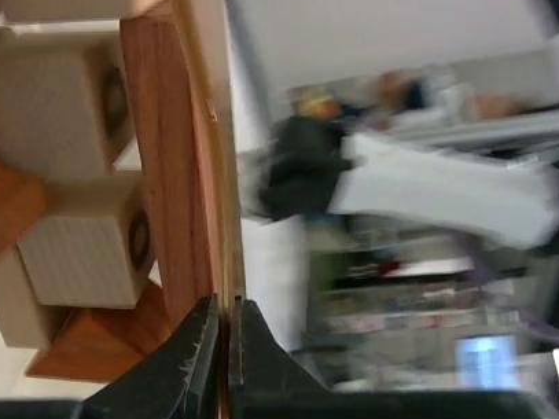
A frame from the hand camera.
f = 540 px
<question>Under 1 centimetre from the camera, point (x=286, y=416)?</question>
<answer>no</answer>
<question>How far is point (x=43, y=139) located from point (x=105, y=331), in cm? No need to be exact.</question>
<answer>8 centimetres</answer>
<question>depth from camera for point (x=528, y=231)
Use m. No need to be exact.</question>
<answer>0.51 metres</answer>
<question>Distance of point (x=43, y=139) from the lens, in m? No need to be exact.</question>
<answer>0.17 metres</answer>
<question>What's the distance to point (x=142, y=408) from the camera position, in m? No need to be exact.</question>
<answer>0.07 metres</answer>
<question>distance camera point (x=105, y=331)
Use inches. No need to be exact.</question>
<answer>8 inches</answer>
